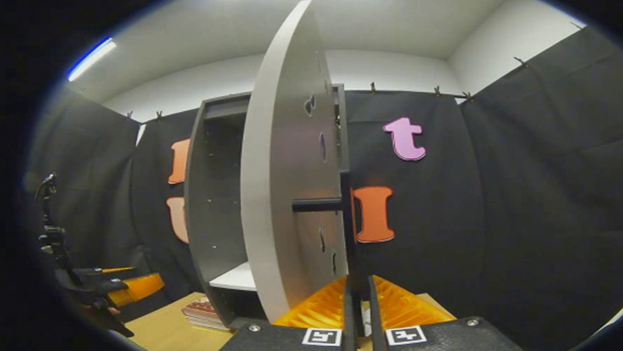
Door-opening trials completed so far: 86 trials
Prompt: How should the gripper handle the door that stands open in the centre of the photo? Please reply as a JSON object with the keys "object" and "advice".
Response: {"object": "open door", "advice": "Grip the dark handle securely and swing the door gently about its hinge, without forcing it."}

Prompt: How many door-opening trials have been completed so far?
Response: A total of 86 trials have been completed so far.

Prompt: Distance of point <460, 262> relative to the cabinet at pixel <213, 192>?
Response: 1092 mm

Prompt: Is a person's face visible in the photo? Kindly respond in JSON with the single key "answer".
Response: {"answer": "no"}

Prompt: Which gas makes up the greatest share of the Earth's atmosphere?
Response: Nitrogen makes up the greatest share of the Earth's atmosphere.

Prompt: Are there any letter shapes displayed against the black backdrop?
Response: Yes, there are.

